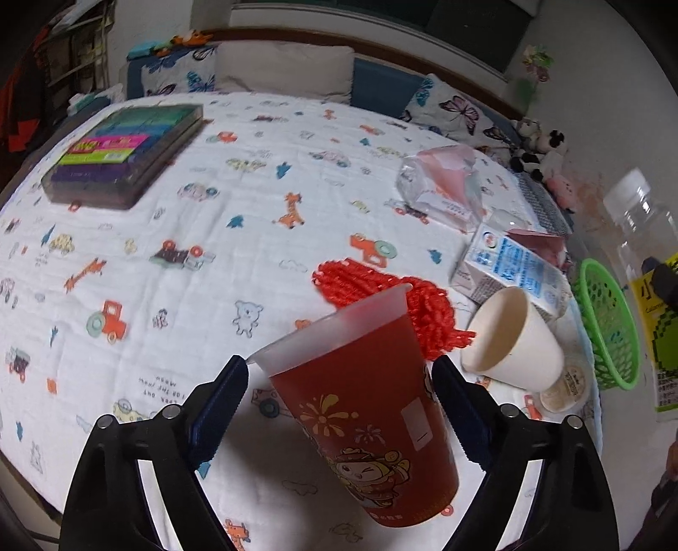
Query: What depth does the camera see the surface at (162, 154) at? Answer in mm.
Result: Close to 230 mm.
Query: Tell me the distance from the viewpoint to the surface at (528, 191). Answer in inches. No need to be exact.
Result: Estimated at 38 in.
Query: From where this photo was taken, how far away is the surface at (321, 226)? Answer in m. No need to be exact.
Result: I'd say 0.24 m.
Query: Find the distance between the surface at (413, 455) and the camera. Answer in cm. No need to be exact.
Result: Looks like 9 cm.
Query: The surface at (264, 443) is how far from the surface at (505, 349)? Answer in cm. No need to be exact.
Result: approx 18 cm
